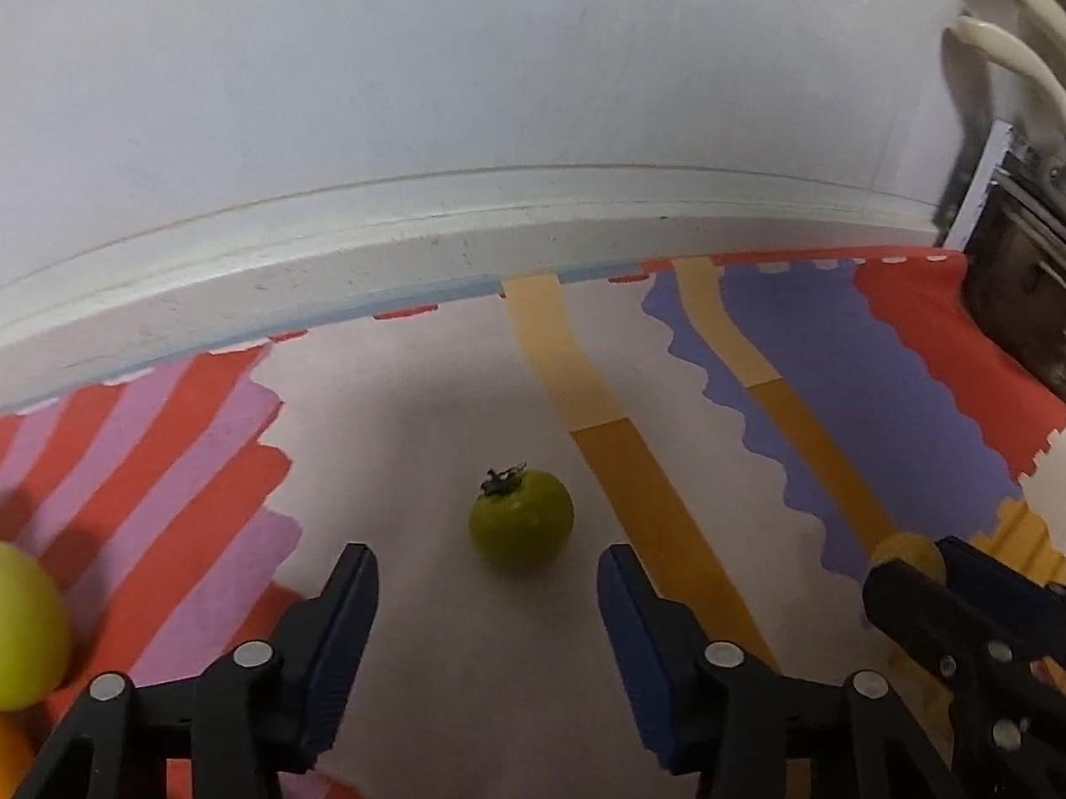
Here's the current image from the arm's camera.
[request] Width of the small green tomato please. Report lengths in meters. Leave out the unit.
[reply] 0.028
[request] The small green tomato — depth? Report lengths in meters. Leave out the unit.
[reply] 0.134
